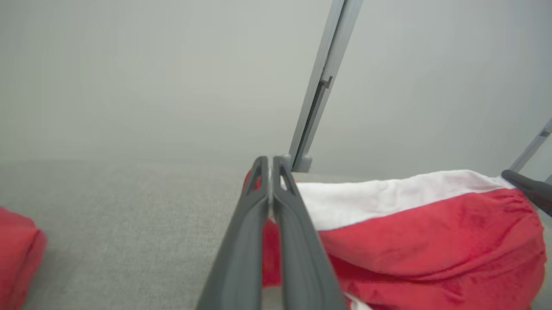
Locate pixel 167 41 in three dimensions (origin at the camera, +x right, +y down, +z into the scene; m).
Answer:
(-0.243, -0.244, 0.471)

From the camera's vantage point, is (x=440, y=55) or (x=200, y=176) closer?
(x=200, y=176)

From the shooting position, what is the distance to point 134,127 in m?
0.557

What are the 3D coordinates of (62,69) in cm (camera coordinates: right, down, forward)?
(-48.0, -18.0, 45.5)

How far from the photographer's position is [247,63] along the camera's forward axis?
1.735 ft

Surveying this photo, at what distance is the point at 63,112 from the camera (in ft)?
1.648

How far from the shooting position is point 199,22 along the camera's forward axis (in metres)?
0.464

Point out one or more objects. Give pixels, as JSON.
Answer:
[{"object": "garment", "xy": [422, 240]}]

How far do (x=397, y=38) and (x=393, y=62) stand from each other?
0.209 feet

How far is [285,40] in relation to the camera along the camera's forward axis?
1.702 ft

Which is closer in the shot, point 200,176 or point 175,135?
point 200,176

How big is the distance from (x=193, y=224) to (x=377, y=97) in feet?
2.066

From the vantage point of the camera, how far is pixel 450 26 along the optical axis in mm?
573

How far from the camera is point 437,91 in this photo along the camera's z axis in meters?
0.677

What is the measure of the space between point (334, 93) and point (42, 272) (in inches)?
25.59

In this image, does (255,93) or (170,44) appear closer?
(170,44)

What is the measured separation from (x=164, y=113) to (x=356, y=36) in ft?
1.778

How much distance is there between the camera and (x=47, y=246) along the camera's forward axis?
19.4 centimetres
